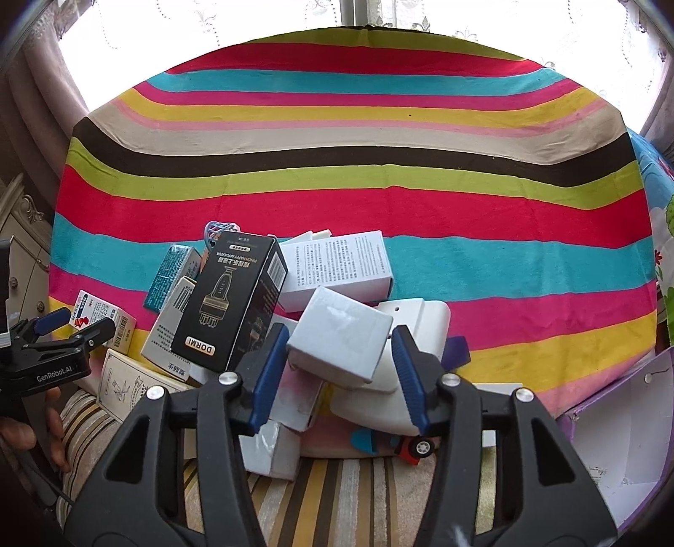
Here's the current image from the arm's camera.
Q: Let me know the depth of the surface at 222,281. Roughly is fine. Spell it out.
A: One hundred thirty-four millimetres
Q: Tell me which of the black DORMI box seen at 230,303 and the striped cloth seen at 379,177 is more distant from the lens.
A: The striped cloth
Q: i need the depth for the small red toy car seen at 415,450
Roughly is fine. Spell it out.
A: One hundred thirteen millimetres
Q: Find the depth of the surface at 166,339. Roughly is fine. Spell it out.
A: One hundred forty-five millimetres
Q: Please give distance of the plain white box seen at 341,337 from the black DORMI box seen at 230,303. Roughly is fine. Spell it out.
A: Sixty-two millimetres
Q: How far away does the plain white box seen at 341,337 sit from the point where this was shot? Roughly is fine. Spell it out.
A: One hundred ten millimetres
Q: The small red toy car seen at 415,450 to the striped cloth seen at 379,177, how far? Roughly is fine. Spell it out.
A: Two hundred sixty-three millimetres
